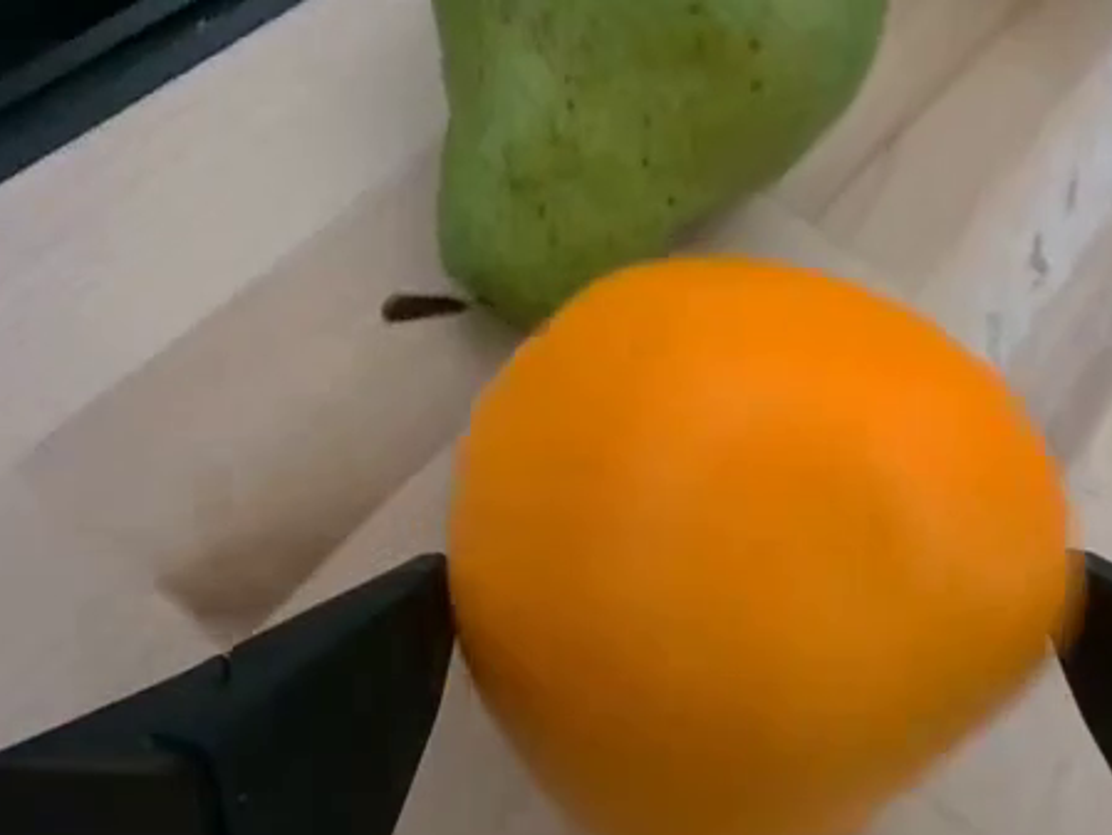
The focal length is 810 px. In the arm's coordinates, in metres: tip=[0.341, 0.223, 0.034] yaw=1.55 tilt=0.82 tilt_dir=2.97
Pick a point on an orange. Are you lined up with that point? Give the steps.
Orange: pixel (756, 558)
Spot straight below the gripper: (751, 587)
Error right in the picture ≈ -0.008 m
Error up in the picture ≈ -0.006 m (as if seen from straight overhead; perspective puts the point's pixel above the landing spot)
Picture right, in the arm's axes = (cos(yaw), sin(yaw)) = (cos(1.55), sin(1.55)) = (0.021, 1.000)
Picture up, in the arm's axes = (-sin(yaw), cos(yaw)) = (-1.000, 0.021)
Move = error right × picture right + error up × picture up = -0.008 × (0.021, 1.000) + (-0.006) × (-1.000, 0.021) = (0.006, -0.008) m
Target = tip + move = (0.341, 0.223) + (0.006, -0.008) = (0.347, 0.215) m
Length of the move = √(0.006² + (-0.008)²) = 0.010 m
Lined up (within 0.02 m)? 0.010 < 0.02, so yes
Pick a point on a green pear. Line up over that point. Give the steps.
Green pear: pixel (645, 125)
Spot straight below the gripper: (751, 587)
Error right in the picture ≈ -0.018 m
Error up in the picture ≈ 0.065 m
Picture right, in the arm's axes = (cos(yaw), sin(yaw)) = (cos(1.55), sin(1.55)) = (0.021, 1.000)
Picture up, in the arm's axes = (-sin(yaw), cos(yaw)) = (-1.000, 0.021)
Move = error right × picture right + error up × picture up = -0.018 × (0.021, 1.000) + 0.065 × (-1.000, 0.021) = (-0.065, -0.017) m
Target = tip + move = (0.341, 0.223) + (-0.065, -0.017) = (0.276, 0.206) m
Length of the move = √((-0.065)² + (-0.017)²) = 0.067 m
Already lined up (within 0.02 m)? 0.067 ≥ 0.02, so no
